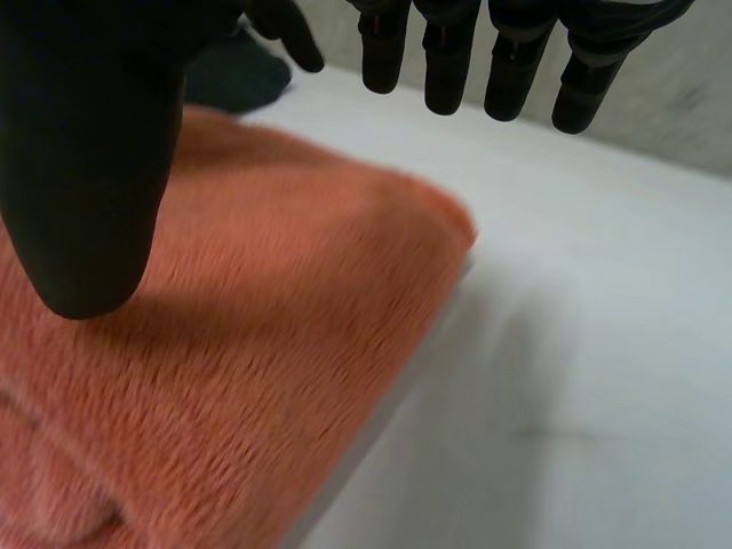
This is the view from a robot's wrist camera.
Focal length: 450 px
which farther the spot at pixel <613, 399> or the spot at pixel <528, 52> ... the spot at pixel <613, 399>
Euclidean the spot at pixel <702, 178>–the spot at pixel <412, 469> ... 53.5 cm
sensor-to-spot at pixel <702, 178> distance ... 50.3 cm
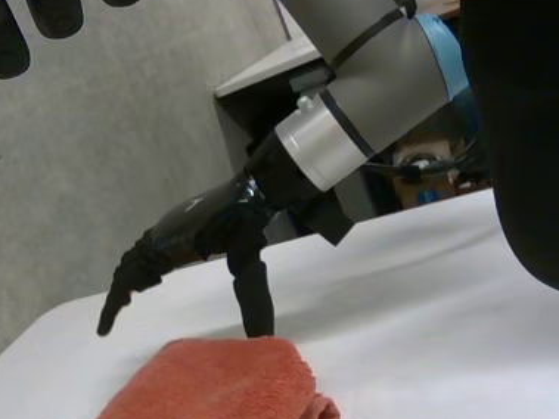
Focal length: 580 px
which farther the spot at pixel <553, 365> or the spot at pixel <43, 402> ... the spot at pixel <43, 402>
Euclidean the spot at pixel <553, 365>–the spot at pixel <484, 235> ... 21.0 cm
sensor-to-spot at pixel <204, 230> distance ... 43.3 cm
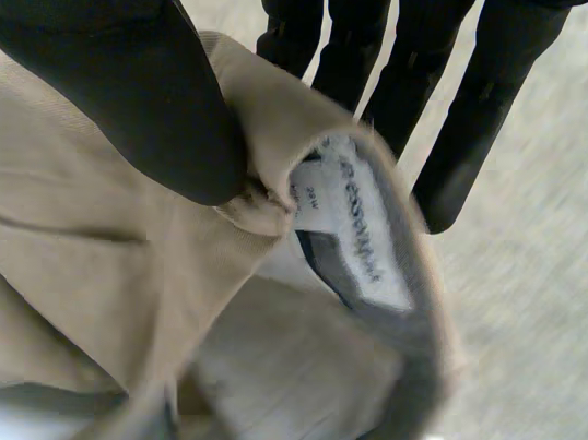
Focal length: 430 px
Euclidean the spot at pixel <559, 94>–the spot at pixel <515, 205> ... 16.2 cm
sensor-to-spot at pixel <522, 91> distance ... 59.7 cm
